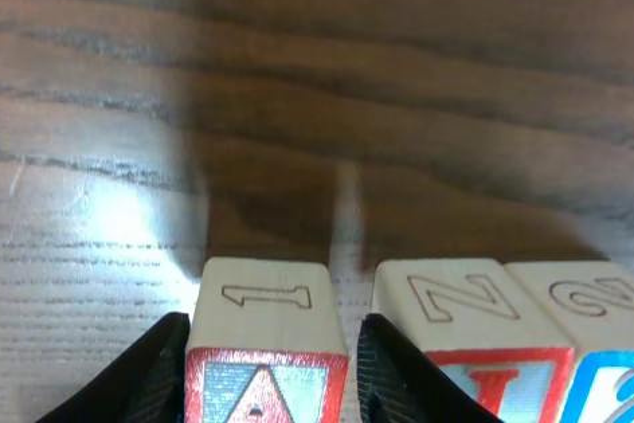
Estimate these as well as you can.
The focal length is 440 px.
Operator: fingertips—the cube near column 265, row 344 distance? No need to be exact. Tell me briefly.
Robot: Roughly 18 mm.
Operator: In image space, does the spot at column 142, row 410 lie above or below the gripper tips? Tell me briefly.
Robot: In the image, the spot at column 142, row 410 is below the gripper tips.
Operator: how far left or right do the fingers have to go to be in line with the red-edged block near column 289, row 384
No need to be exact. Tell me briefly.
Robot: Roughly 4 mm right for the red-edged block near column 289, row 384.
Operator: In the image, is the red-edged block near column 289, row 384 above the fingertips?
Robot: No.
